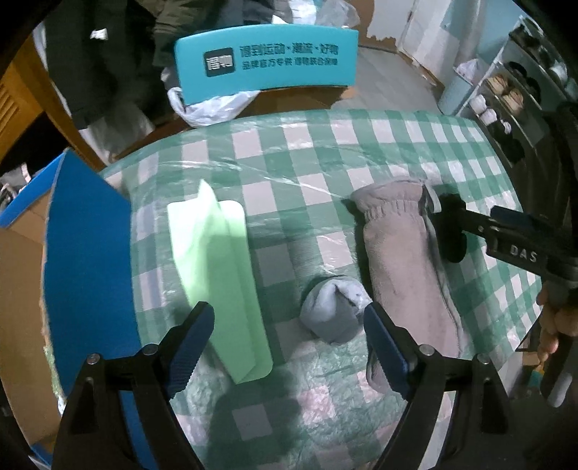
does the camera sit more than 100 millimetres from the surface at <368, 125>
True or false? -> true
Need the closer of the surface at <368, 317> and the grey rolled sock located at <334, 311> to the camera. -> the surface at <368, 317>
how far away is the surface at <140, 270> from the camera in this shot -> 177 millimetres
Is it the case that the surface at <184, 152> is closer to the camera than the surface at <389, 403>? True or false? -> false
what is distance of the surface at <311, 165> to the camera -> 233 millimetres
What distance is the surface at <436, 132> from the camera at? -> 261 millimetres
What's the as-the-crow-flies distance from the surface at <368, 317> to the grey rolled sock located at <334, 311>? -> 57 millimetres
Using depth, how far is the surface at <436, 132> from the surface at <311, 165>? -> 232 millimetres
